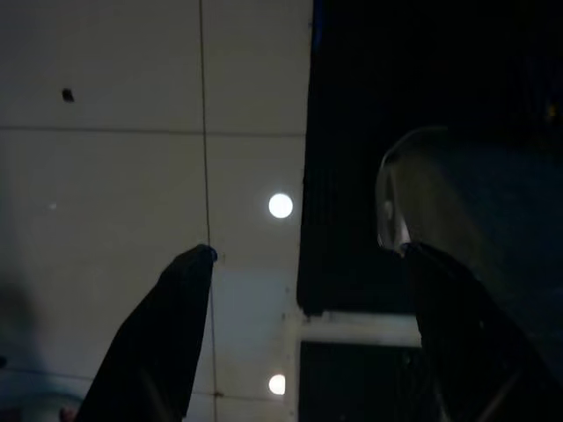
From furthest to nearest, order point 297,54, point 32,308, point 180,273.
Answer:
point 32,308 > point 297,54 > point 180,273

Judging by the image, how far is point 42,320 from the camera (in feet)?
2.73

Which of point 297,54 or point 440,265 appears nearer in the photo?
point 440,265

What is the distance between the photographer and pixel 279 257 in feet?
2.09

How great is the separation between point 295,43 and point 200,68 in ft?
0.53

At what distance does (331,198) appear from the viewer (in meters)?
0.57

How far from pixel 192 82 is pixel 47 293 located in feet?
2.00

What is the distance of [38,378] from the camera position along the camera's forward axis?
847 mm

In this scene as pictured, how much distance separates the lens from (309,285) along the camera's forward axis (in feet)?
2.06

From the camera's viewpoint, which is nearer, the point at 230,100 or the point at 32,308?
the point at 230,100

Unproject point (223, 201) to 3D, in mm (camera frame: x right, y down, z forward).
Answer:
(-106, -15, 629)

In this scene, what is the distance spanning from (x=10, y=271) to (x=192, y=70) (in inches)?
26.05

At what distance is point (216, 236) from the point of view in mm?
641

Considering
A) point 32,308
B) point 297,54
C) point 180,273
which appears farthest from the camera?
point 32,308

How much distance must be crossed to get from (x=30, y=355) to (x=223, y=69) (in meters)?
0.81

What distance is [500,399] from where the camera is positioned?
65mm

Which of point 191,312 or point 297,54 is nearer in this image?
point 191,312

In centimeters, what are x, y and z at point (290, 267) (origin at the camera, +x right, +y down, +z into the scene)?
(1.1, 10.2, 63.5)

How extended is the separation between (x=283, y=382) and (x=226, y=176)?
1.408 feet

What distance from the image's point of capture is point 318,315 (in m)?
0.65

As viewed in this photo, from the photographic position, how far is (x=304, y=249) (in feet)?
2.00

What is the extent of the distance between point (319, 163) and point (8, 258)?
77.5 centimetres

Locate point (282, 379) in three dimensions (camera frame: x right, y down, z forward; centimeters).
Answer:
(-0.4, 34.0, 71.7)
